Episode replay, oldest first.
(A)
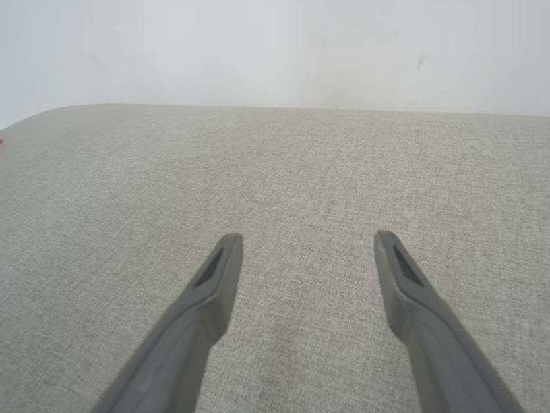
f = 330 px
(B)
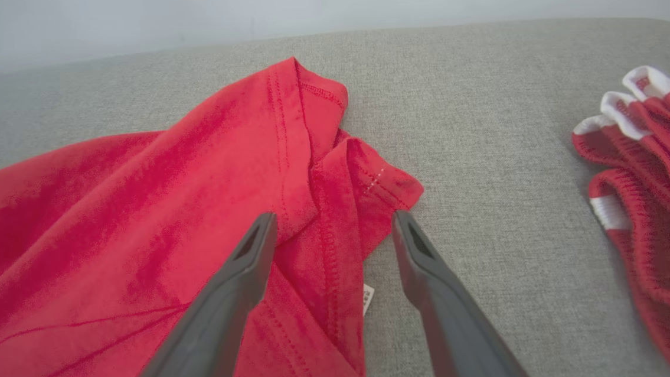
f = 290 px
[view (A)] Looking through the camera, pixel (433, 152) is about 0.23 m away.
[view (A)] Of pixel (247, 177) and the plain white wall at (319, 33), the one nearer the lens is pixel (247, 177).
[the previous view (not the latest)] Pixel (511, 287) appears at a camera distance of 0.13 m.
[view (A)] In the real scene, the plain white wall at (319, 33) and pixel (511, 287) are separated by 0.42 m, point to point.
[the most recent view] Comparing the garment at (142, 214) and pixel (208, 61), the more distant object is pixel (208, 61).
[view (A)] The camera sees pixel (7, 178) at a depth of 0.34 m.
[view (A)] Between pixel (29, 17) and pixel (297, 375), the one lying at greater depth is pixel (29, 17).
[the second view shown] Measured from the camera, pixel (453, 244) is 0.14 m away.
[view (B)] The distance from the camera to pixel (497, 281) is 0.13 m.
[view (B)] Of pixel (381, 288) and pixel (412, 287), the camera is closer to pixel (412, 287).
